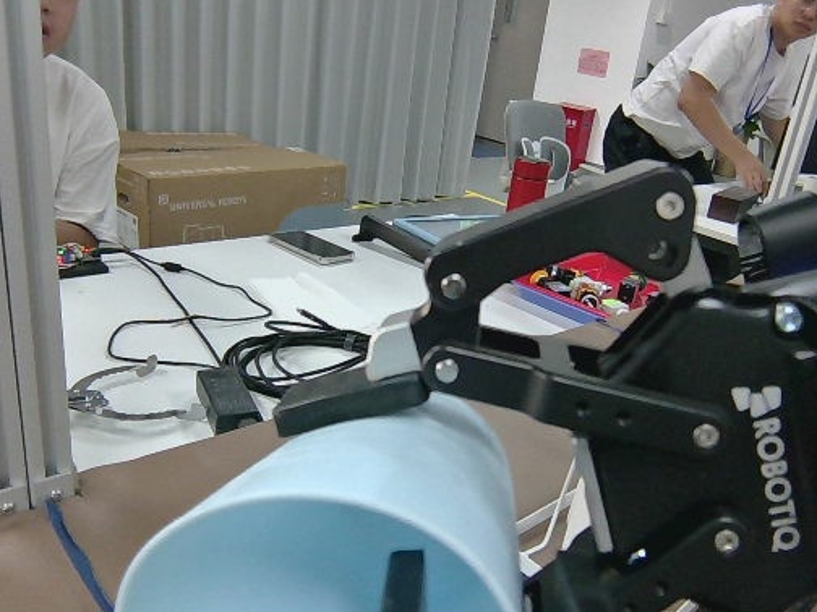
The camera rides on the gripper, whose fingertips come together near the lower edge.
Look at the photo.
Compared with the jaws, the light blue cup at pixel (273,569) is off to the left.
